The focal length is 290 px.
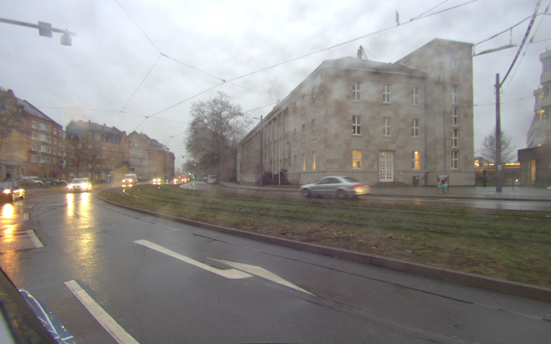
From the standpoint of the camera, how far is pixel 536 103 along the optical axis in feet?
206

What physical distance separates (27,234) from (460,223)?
11.8 m

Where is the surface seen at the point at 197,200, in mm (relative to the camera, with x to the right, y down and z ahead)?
(-4560, 1749, 17663)

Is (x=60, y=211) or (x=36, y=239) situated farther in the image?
(x=60, y=211)

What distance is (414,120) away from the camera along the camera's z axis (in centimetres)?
3168

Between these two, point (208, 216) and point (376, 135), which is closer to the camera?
point (208, 216)

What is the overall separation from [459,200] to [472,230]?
1012 centimetres

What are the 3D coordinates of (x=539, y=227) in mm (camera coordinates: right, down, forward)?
(6981, 1431, 7455)

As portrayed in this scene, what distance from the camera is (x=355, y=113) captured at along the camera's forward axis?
1171 inches

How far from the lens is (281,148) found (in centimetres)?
4557

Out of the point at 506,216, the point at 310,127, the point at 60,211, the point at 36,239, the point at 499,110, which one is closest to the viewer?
the point at 36,239

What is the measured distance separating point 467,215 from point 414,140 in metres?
23.6

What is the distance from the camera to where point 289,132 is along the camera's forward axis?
40470 millimetres

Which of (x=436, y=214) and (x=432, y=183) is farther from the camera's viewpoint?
(x=432, y=183)

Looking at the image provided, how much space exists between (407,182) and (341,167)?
8011 millimetres

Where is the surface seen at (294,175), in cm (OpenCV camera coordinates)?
(310, 58, 3810)

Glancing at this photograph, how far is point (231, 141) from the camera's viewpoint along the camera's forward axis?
51.2 m

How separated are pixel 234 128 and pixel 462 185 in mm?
37672

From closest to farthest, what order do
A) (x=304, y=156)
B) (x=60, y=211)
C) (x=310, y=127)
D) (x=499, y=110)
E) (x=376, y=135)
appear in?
(x=60, y=211) → (x=499, y=110) → (x=376, y=135) → (x=310, y=127) → (x=304, y=156)

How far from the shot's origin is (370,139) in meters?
30.1

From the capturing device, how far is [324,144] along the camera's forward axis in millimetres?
28919

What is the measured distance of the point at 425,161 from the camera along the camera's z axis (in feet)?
104

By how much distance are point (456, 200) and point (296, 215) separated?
36.0 ft
